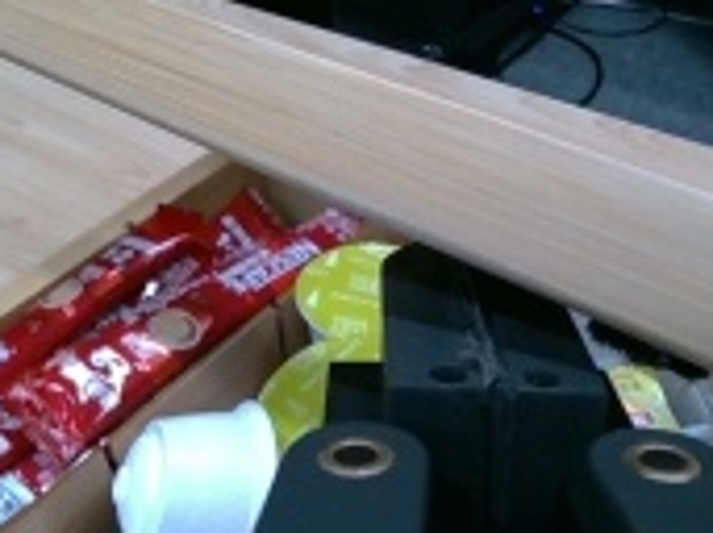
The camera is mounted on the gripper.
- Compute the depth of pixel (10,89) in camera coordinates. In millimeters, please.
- ~548 mm
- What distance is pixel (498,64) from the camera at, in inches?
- ~69.5 in
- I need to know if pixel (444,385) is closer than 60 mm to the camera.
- No
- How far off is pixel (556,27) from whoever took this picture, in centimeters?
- ~189.3 cm
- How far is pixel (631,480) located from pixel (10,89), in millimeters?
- ~543 mm
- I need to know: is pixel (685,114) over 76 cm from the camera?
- Yes
